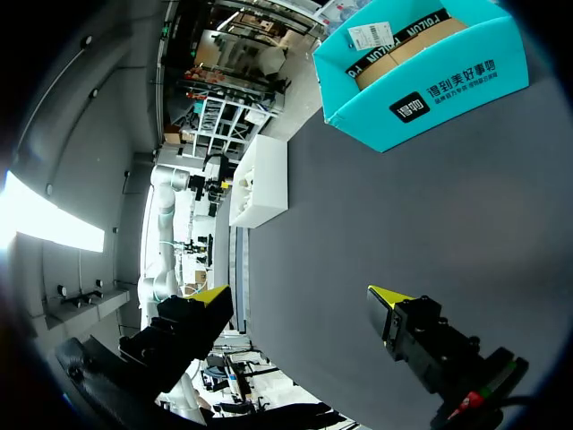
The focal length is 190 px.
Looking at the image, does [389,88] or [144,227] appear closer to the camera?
[389,88]

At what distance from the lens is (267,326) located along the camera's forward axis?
2.514 feet

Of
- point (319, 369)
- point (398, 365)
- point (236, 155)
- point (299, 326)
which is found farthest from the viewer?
point (236, 155)

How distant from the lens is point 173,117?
8.497ft

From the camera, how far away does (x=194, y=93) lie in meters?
2.314

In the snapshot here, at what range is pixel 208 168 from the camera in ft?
11.369

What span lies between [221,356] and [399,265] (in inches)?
106.61

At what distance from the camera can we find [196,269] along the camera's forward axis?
12.947ft

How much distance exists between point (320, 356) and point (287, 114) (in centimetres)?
323.6

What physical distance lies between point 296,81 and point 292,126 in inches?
43.12

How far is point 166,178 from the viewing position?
685 mm

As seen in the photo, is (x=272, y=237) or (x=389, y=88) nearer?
(x=389, y=88)

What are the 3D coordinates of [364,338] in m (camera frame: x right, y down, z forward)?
(0.142, 0.258, 0.337)

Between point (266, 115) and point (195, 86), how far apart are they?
1.501m

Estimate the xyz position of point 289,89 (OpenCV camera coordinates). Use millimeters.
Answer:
(-194, -2471, 2909)

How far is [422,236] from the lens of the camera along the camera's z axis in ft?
0.897

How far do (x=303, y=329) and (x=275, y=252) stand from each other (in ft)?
1.086

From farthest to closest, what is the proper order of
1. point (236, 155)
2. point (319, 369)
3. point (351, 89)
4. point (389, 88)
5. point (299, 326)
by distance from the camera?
point (236, 155) > point (299, 326) > point (319, 369) > point (351, 89) > point (389, 88)

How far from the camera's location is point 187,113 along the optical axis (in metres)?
2.684

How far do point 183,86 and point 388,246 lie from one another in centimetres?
364.7

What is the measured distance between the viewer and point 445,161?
0.781ft

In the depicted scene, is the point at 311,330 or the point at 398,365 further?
the point at 311,330

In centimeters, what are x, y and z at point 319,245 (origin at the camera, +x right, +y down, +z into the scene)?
(5.3, 7.0, 51.6)
